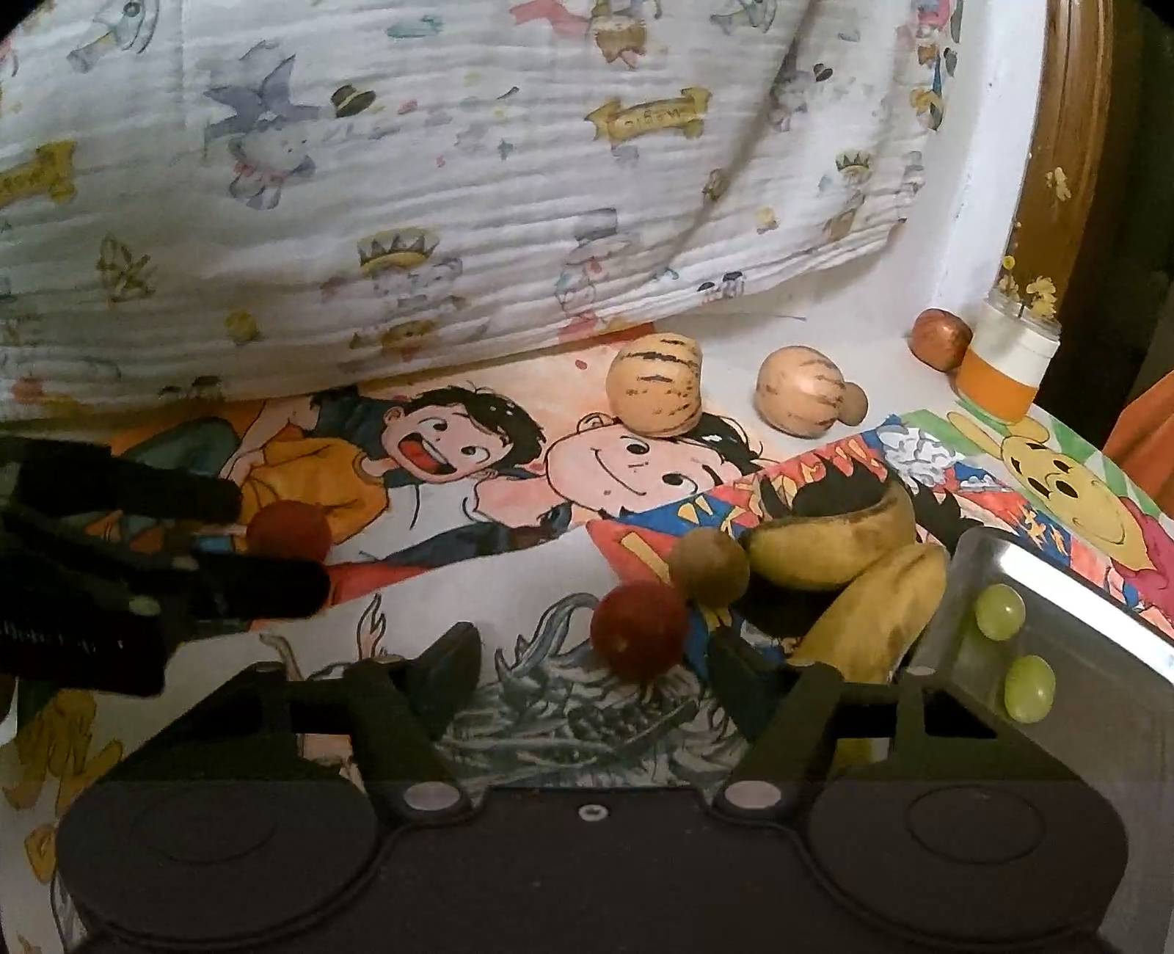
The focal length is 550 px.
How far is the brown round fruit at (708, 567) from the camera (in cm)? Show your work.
True size ≈ 3.0 cm
Edge pixels: (679, 538), (740, 598)
Apparent size = √((740 - 679)² + (598 - 538)²) = 86 px
Distance = focal length × true size / apparent size = 550 × 3.0 / 86 = 19.2 cm
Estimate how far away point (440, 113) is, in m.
0.18
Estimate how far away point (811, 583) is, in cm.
18.9
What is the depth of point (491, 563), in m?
0.19
